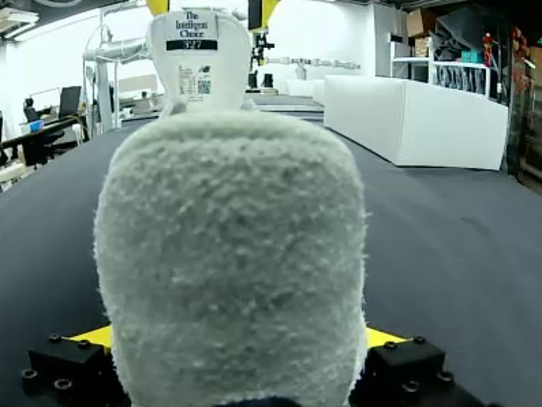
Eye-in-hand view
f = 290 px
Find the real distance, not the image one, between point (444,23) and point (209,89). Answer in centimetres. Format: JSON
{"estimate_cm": 380.5}
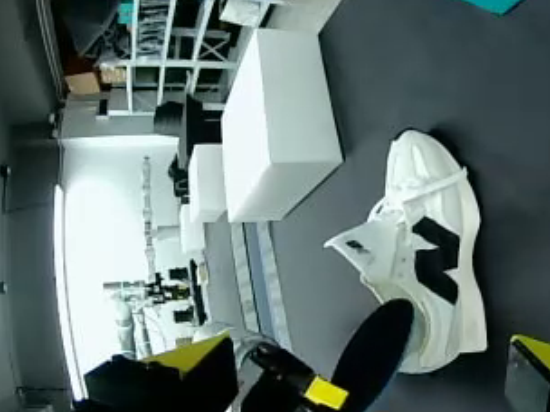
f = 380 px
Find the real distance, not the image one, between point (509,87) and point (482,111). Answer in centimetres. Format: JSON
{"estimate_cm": 4.5}
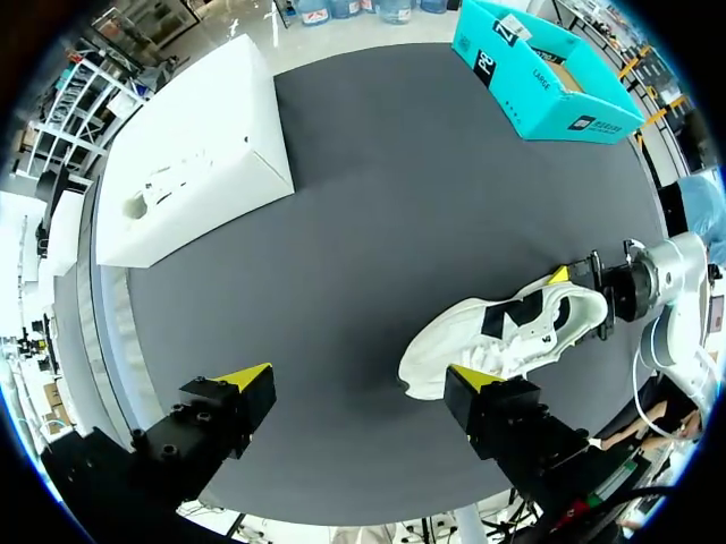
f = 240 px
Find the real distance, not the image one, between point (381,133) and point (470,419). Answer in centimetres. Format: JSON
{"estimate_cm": 37.0}
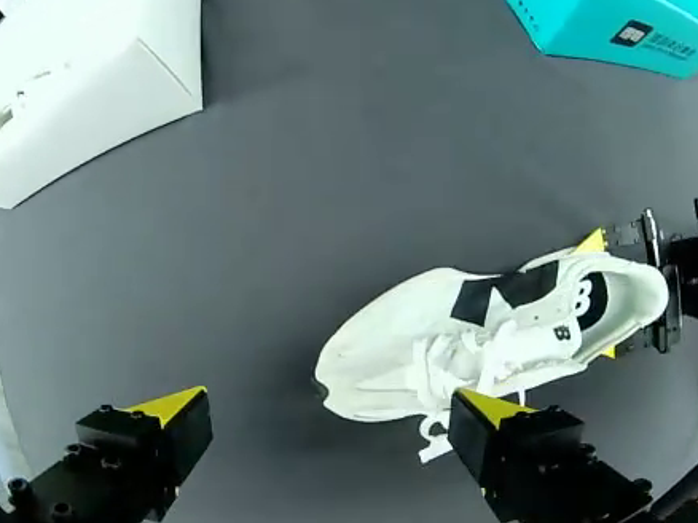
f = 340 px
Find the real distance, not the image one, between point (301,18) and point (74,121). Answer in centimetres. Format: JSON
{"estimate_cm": 27.3}
